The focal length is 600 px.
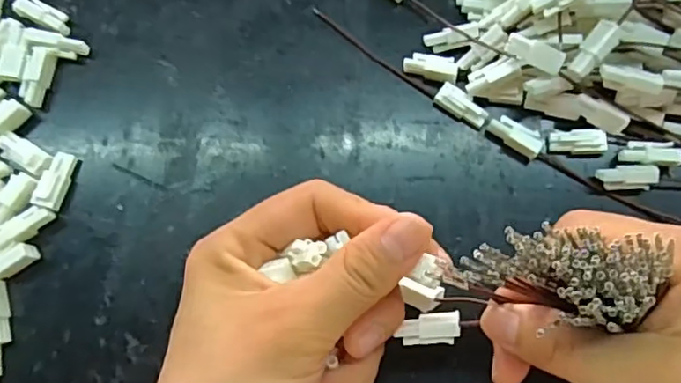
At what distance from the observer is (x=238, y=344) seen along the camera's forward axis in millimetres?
187

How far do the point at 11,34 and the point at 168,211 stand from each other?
11.2 centimetres

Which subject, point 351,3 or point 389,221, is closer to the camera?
point 389,221

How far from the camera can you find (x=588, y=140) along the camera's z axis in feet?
0.86

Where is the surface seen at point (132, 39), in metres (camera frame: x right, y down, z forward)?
(-0.098, -0.073, 0.293)

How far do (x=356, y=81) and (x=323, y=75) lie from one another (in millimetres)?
16

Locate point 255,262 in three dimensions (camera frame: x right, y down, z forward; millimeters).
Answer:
(-28, 24, 210)

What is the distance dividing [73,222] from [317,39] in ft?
0.45

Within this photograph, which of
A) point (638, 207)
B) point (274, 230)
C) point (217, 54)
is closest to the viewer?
point (274, 230)

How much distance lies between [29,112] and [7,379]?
0.376ft

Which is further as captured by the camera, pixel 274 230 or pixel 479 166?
pixel 479 166

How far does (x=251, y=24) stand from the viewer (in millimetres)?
290

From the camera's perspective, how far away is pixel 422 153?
0.889 feet

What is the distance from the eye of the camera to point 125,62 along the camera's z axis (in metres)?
0.29

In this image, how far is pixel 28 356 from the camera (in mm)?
263

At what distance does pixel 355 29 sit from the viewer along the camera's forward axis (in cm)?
28.5

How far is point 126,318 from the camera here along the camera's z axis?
0.27m

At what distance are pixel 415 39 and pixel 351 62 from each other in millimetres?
32

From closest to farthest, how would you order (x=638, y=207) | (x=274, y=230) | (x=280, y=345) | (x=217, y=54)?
(x=280, y=345)
(x=274, y=230)
(x=638, y=207)
(x=217, y=54)

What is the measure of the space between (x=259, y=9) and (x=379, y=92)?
72mm

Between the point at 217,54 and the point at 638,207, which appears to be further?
the point at 217,54

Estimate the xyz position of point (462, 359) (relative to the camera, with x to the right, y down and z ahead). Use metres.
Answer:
(0.051, 0.069, 0.250)

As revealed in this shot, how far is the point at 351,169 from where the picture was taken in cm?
27.2
